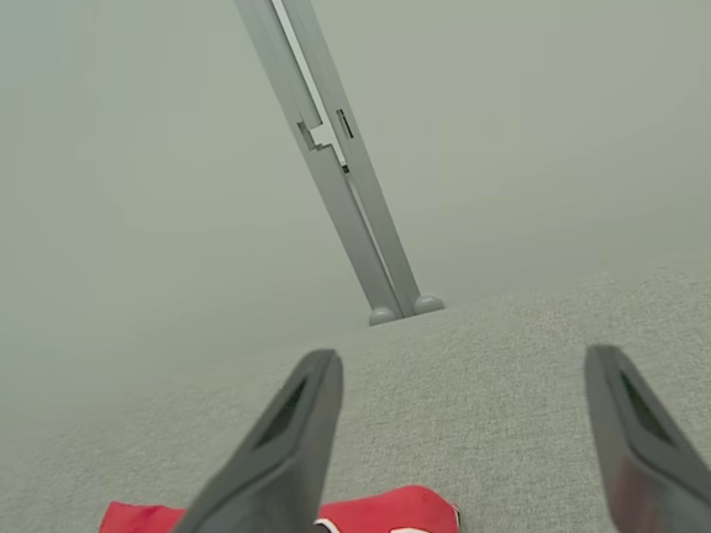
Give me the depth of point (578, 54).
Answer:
667 mm.
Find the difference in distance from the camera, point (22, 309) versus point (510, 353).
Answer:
608 mm.
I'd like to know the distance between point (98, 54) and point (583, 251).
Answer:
642 mm.
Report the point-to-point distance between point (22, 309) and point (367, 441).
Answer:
810 mm.
